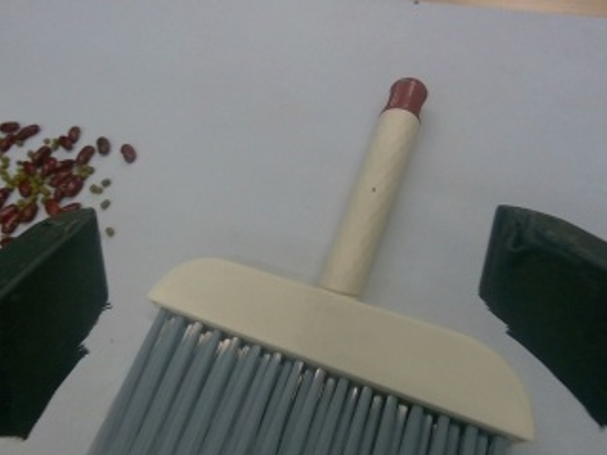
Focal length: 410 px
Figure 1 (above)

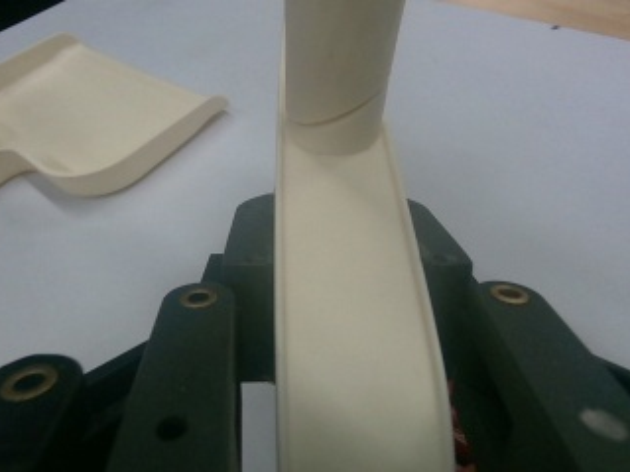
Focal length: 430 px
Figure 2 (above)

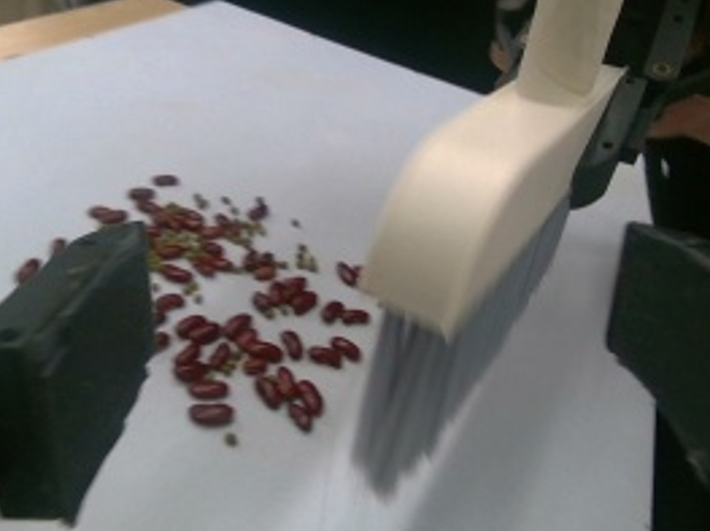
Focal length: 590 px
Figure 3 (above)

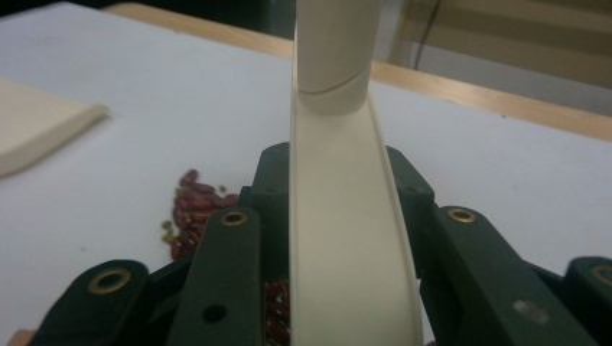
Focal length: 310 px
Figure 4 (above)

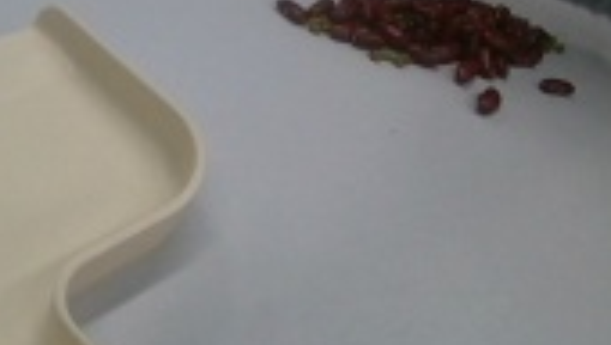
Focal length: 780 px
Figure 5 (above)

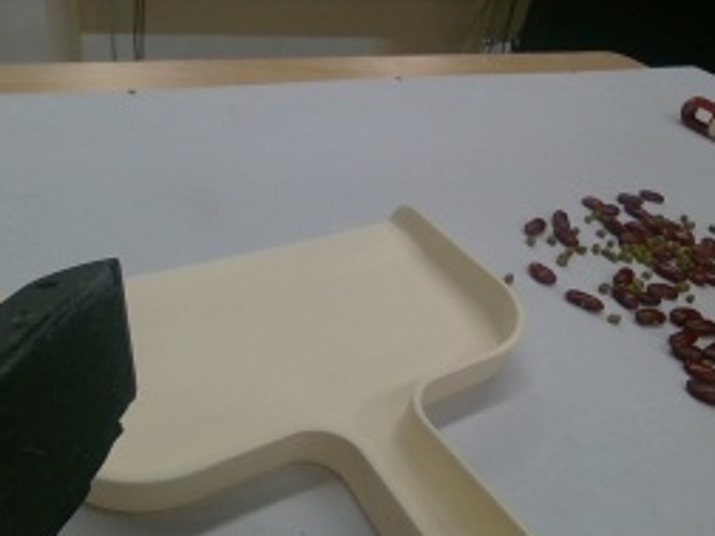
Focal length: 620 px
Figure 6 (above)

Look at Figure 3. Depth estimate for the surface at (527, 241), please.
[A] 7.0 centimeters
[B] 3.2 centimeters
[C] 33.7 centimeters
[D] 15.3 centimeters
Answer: [D]
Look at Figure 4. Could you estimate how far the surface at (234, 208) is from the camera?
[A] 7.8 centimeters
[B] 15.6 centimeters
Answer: [A]
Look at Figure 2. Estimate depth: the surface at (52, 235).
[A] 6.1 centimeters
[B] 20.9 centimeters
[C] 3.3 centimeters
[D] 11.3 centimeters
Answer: [B]
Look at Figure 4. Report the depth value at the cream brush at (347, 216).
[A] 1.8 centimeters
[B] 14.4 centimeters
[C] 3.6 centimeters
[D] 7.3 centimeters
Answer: [D]
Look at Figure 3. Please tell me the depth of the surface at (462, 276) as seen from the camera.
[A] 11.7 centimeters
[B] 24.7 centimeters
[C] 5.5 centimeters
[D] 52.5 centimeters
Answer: [A]
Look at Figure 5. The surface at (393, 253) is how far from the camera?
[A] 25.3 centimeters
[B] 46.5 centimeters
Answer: [A]
